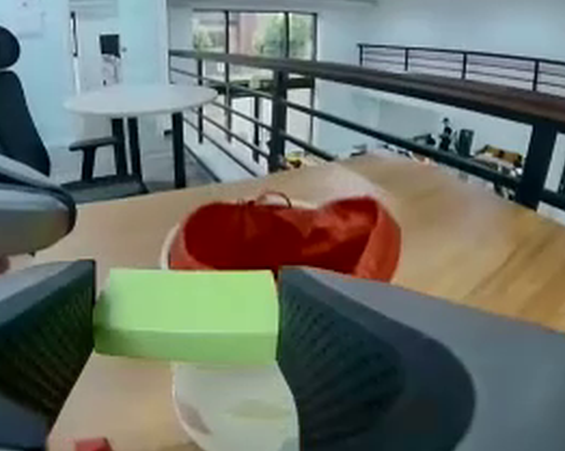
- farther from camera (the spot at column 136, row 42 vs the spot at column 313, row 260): the spot at column 136, row 42
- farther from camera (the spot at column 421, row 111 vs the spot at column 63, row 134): the spot at column 421, row 111
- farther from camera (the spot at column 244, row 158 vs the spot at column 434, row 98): the spot at column 244, row 158
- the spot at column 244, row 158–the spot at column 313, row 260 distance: 2.24 meters
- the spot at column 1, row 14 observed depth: 1.87 meters
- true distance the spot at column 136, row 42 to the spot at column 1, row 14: 1.64 meters
